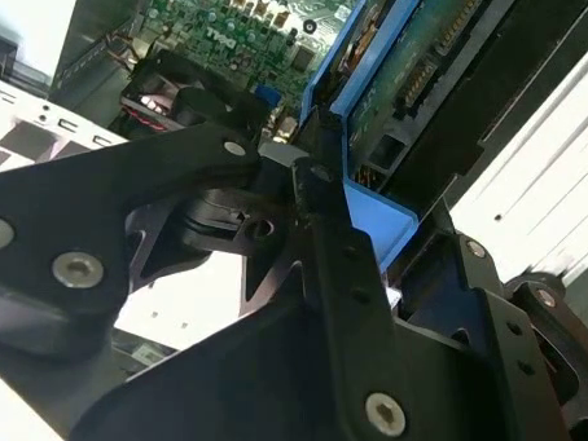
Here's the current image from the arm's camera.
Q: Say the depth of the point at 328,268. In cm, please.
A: About 8.8 cm from the camera.
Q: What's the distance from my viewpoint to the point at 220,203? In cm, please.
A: About 11.1 cm from the camera.
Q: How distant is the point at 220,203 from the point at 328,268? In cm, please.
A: They're about 3.4 cm apart.
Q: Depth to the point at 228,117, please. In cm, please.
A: 37.3 cm.
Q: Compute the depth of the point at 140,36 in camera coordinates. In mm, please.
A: Maybe 438 mm.
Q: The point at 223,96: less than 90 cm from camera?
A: Yes.
